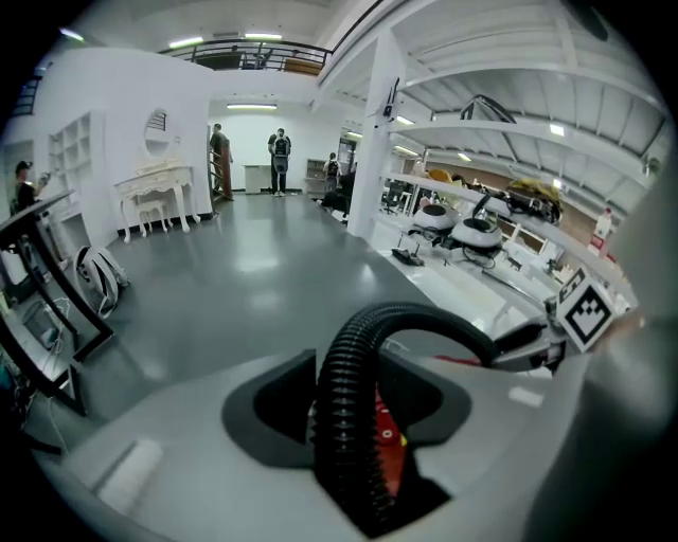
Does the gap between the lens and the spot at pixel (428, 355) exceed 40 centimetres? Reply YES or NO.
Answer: YES
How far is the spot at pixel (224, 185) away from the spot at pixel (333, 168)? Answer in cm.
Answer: 266 centimetres
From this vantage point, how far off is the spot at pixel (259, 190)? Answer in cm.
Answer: 361 centimetres
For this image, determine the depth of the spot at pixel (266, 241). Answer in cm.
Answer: 144 centimetres
